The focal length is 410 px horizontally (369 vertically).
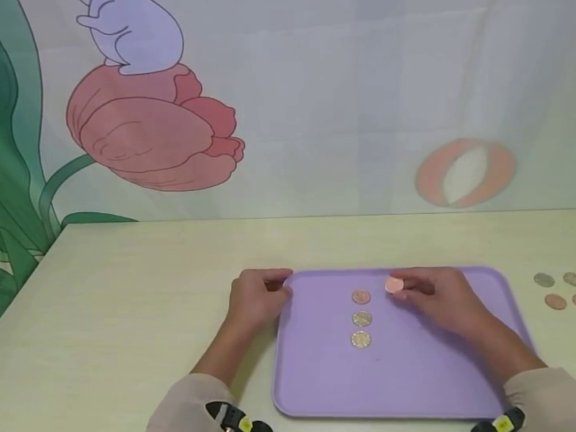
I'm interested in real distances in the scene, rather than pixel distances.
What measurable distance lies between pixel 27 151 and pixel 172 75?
29.3 centimetres

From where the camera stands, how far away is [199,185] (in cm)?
65.9

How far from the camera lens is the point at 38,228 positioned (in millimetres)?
714

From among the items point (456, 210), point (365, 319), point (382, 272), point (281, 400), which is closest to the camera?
point (281, 400)

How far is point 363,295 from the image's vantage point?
553 millimetres

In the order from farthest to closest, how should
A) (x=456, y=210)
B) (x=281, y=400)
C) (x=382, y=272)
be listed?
(x=456, y=210) > (x=382, y=272) > (x=281, y=400)

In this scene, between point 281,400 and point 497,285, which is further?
point 497,285

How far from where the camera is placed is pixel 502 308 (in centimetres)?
50.4

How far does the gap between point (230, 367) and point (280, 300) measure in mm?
112

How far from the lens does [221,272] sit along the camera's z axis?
2.076ft

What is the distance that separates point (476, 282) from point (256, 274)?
296mm

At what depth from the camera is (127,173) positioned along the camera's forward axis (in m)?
0.65

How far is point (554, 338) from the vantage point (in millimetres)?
465

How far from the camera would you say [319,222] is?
631 mm

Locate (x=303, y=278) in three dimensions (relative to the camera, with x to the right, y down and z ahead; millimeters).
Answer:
(22, 100, 582)

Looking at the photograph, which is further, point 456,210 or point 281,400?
point 456,210

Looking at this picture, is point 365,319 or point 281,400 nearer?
point 281,400

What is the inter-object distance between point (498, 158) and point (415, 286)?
0.811 ft

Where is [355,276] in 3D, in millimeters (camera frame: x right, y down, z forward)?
(96, 96, 580)

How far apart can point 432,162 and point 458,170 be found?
0.04 metres

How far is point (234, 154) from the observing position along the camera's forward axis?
60.2cm

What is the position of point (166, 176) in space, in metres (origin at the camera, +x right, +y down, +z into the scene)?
(-0.188, -0.067, 0.650)

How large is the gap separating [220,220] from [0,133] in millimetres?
338
